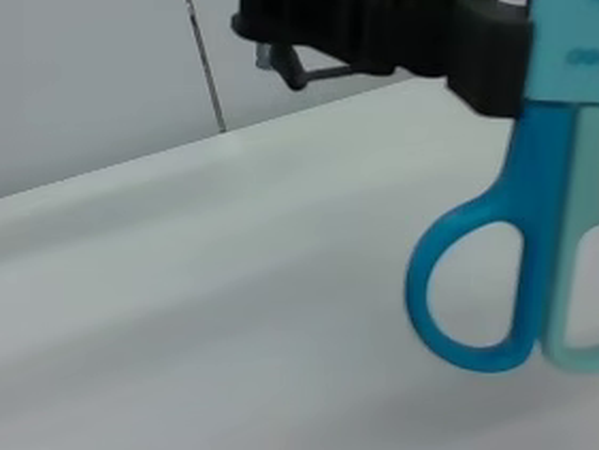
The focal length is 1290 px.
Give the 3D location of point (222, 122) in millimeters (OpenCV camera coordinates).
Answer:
(-55, -73, 919)

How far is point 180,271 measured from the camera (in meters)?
0.68

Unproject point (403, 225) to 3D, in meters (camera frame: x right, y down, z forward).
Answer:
(0.054, 0.000, 0.667)

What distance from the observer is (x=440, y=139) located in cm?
78.2

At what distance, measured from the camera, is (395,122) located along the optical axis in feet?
2.74

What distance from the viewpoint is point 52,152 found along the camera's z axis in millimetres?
896

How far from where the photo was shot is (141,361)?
0.58m

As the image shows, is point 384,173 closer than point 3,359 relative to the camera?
No

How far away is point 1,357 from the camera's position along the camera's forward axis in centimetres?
62.3

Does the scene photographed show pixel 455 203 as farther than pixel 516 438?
Yes

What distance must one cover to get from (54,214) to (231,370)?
297mm

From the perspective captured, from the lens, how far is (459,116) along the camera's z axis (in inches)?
32.22

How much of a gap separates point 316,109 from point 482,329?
15.64 inches

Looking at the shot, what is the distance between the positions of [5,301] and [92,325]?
0.264 feet

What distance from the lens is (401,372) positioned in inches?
20.47

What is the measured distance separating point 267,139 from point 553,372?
1.321 feet

